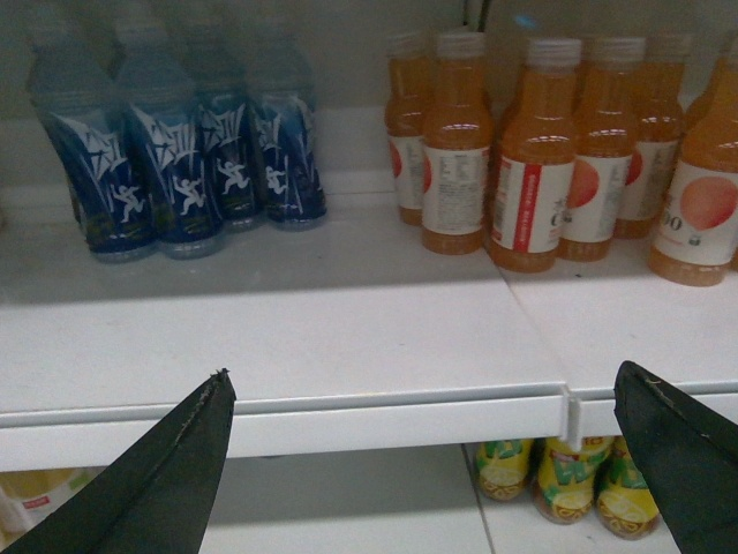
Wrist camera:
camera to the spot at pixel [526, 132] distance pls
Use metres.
around 0.388 m

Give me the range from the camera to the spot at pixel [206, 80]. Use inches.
around 17.4 in

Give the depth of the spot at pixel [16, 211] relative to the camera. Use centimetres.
around 56.7 cm

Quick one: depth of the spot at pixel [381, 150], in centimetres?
around 55.7 cm

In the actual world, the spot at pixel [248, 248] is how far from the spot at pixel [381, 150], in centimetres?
around 19.8 cm

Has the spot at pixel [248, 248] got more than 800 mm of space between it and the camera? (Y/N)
N

